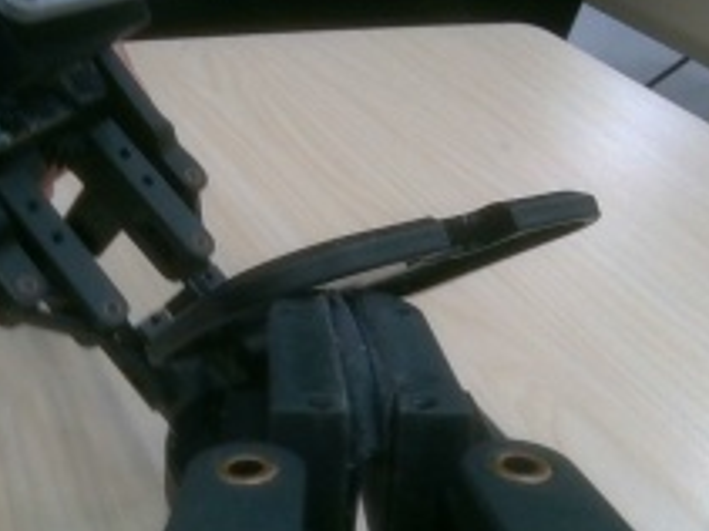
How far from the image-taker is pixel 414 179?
0.423 m

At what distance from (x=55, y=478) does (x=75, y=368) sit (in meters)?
0.049

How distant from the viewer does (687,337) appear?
0.359 metres

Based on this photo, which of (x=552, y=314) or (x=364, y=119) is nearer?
(x=552, y=314)

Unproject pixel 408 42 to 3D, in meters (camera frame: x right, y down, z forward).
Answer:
(0.040, -0.175, 0.591)

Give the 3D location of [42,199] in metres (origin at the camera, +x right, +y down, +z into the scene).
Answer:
(-0.081, -0.017, 0.182)

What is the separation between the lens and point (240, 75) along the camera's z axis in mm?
486

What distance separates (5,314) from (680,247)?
36.5cm

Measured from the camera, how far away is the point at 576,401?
0.307 m

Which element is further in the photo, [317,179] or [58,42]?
[317,179]

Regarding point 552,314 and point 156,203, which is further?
point 552,314

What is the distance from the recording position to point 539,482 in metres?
0.068

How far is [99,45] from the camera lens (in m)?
0.176

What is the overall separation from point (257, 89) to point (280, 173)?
0.333ft

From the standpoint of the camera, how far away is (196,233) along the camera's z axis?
21.3 cm

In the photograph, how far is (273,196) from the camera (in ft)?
1.245

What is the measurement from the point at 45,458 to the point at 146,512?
3.9cm

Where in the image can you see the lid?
(401, 253)
